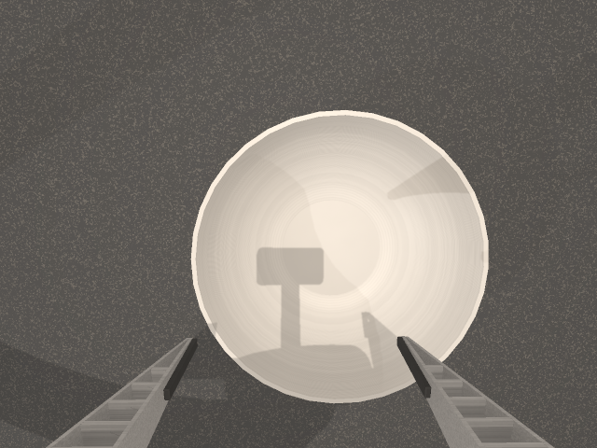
> the depth at the bowl near x=339, y=255 in mm? Digits only.
265
> the depth at pixel x=272, y=21 in mm? Digits only.
252
> the depth at pixel x=219, y=5 in mm? Digits only.
251
> the depth at pixel x=214, y=288 in mm? Digits only.
225
> the depth at pixel x=237, y=212 in mm? Digits only.
237
